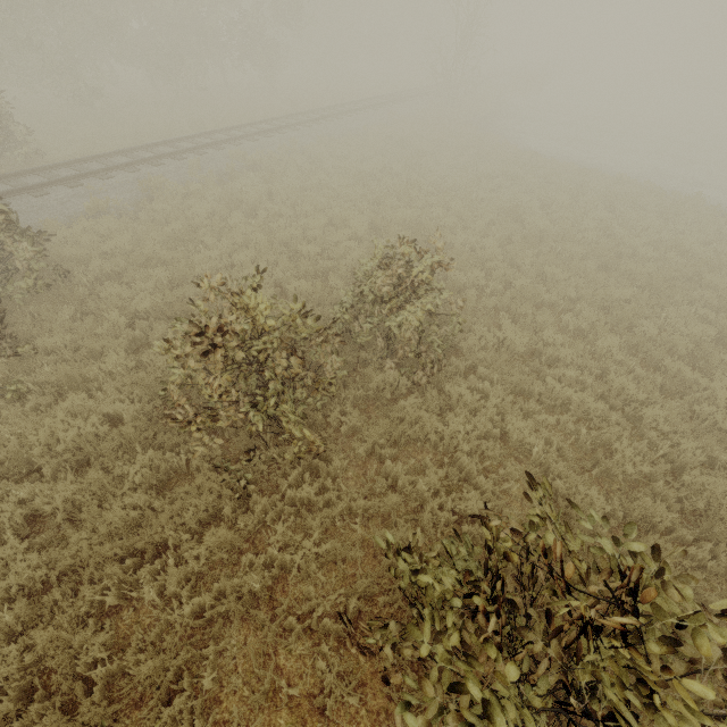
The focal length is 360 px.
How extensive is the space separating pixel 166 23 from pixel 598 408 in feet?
98.3

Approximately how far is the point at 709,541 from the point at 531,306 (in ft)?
16.6

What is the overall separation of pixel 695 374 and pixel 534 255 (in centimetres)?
530

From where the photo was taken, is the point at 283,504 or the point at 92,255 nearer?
the point at 283,504

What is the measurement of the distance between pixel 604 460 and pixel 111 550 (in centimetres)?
692

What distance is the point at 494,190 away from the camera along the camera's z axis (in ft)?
49.4

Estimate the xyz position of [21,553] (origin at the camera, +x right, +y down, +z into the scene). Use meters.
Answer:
(-3.97, 2.20, 4.21)

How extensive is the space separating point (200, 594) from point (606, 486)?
583cm

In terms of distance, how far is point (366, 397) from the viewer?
6566 millimetres

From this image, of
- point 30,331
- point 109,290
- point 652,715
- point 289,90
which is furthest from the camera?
point 289,90

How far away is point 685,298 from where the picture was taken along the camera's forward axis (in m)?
9.06

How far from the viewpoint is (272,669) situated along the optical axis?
3.79m

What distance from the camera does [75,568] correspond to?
4.20 m

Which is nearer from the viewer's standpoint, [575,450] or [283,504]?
[283,504]

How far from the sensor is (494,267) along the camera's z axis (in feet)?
32.0

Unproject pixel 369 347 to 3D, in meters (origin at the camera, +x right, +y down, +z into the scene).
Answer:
(0.13, -0.34, 7.46)

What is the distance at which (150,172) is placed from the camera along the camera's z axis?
13016 millimetres

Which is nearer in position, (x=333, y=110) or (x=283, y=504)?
(x=283, y=504)

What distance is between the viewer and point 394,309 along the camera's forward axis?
6070mm

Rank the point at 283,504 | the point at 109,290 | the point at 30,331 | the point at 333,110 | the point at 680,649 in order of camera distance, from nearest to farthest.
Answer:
the point at 680,649 < the point at 283,504 < the point at 30,331 < the point at 109,290 < the point at 333,110

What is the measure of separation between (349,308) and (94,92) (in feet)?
75.2

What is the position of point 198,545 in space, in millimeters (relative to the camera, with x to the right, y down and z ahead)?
(-2007, 2214, 4414)

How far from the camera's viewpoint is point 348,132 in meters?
19.5
